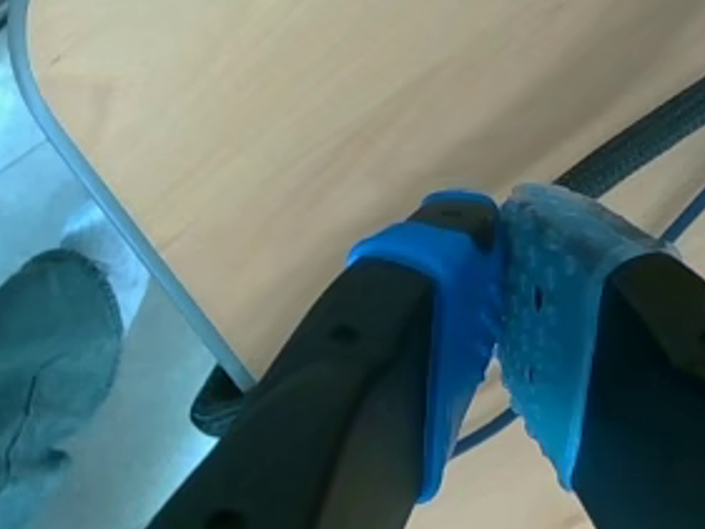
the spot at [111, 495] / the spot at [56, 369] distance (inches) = 15.7
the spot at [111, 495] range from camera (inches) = 50.3
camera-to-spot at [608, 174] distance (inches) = 12.8
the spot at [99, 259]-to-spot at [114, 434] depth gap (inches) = 6.7
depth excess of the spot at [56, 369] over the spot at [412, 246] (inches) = 32.2
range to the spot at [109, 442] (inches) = 49.1
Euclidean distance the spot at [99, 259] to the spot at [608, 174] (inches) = 32.6
